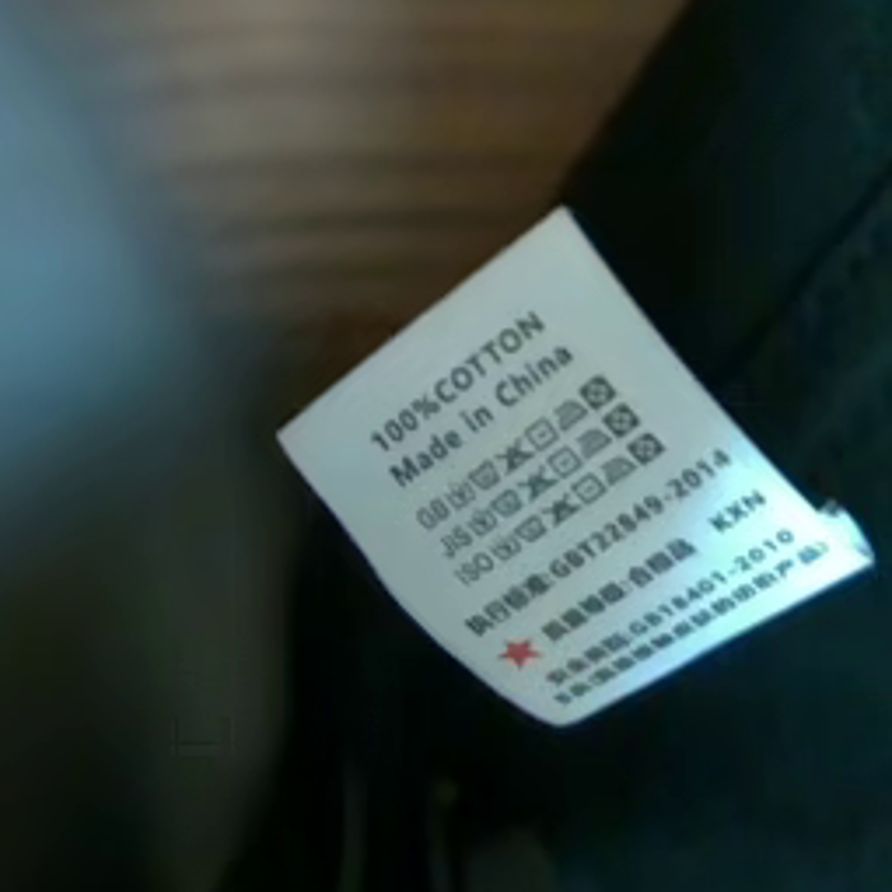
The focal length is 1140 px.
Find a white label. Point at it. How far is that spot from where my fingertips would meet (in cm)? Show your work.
Where the fingertips would meet: at (389, 775), depth ≈ 9.5 cm
White label: at (585, 533), depth ≈ 9.0 cm
Forward = object depth - fingertip depth = 9.0 - 9.5 = -0.5 cm
Right of the fingertips ≈ 1.6 cm
Down from the fingertips ≈ -2.1 cm
Straight-line distance = √(forward² + right² + down²) = √((-0.5)² + 1.6² + (-2.1)²) = 2.7 cm
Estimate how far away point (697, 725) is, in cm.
9.3
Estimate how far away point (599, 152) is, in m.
0.08
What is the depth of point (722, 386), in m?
0.09
